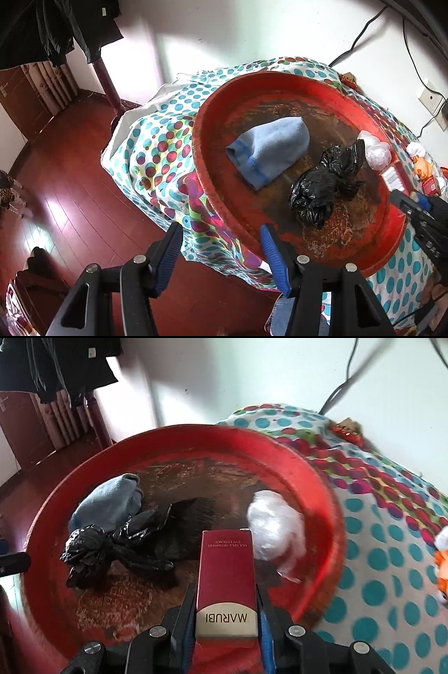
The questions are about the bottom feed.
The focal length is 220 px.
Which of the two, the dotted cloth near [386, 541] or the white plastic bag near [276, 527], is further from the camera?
dotted cloth
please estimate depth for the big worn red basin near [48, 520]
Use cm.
20.3
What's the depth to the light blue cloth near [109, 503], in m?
0.200
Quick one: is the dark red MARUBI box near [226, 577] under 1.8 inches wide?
yes
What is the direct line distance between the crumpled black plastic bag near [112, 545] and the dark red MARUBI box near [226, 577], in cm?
10.6
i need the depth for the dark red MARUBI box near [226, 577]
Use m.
0.106
